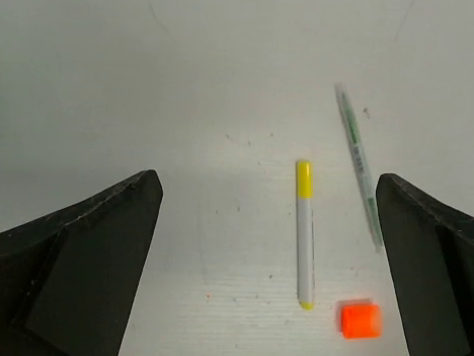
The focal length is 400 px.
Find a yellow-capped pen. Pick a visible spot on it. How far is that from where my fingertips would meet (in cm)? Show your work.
Where the fingertips would meet: at (266, 181), depth ≈ 14.9 cm
Yellow-capped pen: at (303, 167), depth ≈ 33.9 cm
Ahead = object depth - fingertip depth = 33.9 - 14.9 = 19.0 cm
Right of the fingertips ≈ 2.4 cm
Down from the fingertips ≈ 1.0 cm
Straight-line distance = √(ahead² + right² + down²) = √(19.0² + 2.4² + 1.0²) = 19.2 cm
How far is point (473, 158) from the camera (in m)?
0.380
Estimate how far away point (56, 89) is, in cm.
30.4
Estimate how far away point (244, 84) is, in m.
0.336
